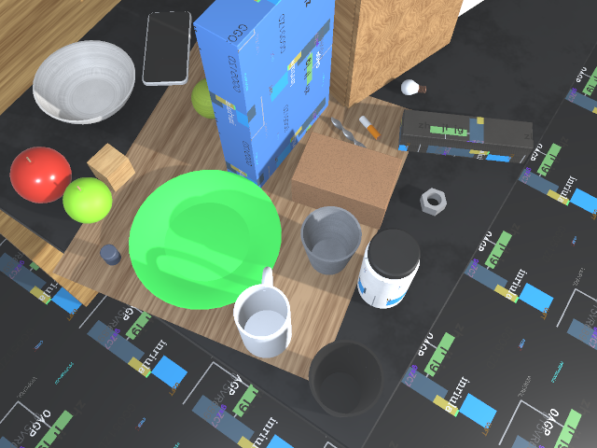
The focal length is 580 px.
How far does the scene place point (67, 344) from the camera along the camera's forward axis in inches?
63.68

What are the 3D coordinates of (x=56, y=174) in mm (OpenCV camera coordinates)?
(-333, -69, 804)

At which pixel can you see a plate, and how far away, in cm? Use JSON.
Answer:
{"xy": [204, 239], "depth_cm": 82.1}

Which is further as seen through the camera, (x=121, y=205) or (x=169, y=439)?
(x=169, y=439)

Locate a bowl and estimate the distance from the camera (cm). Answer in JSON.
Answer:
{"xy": [84, 82], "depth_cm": 93.7}

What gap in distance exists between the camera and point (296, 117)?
0.825 meters

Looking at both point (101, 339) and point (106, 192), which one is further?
point (101, 339)

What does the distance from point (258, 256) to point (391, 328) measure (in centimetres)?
20.2

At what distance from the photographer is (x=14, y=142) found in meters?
0.896

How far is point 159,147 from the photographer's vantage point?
0.889 m

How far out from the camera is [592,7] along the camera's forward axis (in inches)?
39.48

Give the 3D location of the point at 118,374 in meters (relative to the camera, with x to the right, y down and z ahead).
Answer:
(-0.489, 0.408, 1.582)

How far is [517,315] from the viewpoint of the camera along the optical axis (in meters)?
1.643

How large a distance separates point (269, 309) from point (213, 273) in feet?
0.307

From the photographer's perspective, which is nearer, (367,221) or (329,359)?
(329,359)

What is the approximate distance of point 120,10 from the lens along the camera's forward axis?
3.303ft

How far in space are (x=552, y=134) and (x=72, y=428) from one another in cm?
168.0

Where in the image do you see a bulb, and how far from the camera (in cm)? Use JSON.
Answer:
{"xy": [411, 88], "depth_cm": 90.8}

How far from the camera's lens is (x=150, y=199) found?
2.722ft

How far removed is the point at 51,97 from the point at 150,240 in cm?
29.7

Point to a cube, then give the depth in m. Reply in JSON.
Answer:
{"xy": [111, 167], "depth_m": 0.827}
